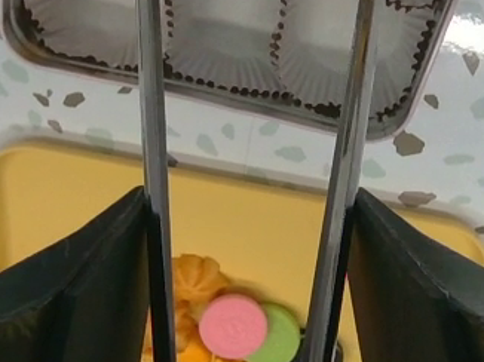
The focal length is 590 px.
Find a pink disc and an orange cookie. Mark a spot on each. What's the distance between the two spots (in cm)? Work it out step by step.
Pink disc: pixel (232, 327), depth ≈ 37.8 cm
Orange cookie: pixel (199, 279), depth ≈ 37.5 cm
Difference across the image ≈ 3.8 cm
Depth difference = 37.8 - 37.5 = 0.3 cm
Total distance = sqrt(difference across the image^2 + depth difference^2) = sqrt(3.8^2 + 0.3^2) = 3.8 cm
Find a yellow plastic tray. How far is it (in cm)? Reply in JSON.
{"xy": [46, 187], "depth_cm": 36.2}
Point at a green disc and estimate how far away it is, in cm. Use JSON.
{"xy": [281, 343], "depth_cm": 38.5}
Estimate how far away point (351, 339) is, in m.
0.402
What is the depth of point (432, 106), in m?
0.308
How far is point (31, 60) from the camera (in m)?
0.255
